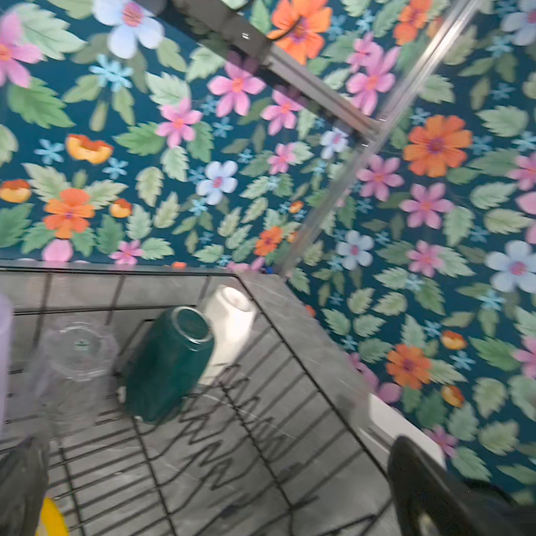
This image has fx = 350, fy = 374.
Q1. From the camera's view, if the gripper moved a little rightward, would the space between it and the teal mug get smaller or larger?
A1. larger

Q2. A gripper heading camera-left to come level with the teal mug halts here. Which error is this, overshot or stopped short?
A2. stopped short

